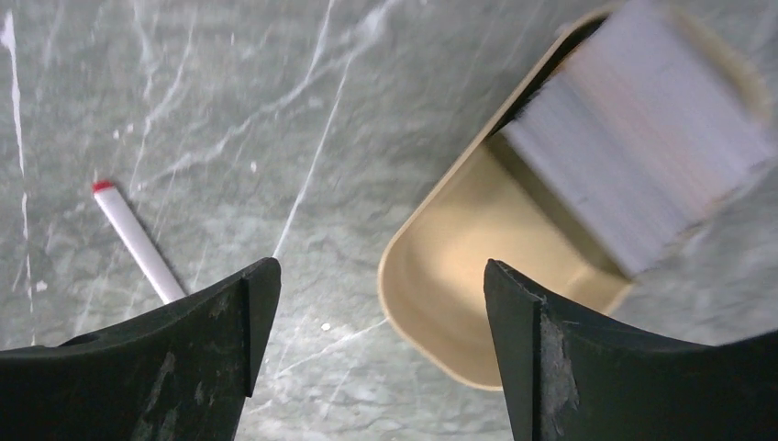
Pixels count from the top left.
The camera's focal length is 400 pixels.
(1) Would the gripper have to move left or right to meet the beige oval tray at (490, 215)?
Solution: Right
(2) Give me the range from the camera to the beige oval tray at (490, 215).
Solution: About 0.230 metres
